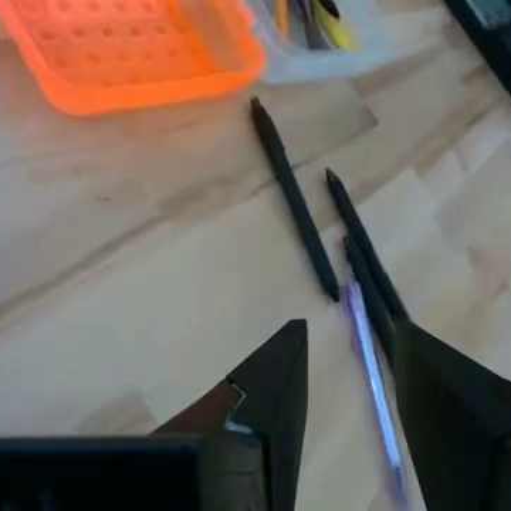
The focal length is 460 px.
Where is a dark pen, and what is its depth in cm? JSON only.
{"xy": [271, 144], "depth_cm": 31.1}
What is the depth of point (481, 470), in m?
0.06
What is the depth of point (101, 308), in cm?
22.0
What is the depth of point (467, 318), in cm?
35.9
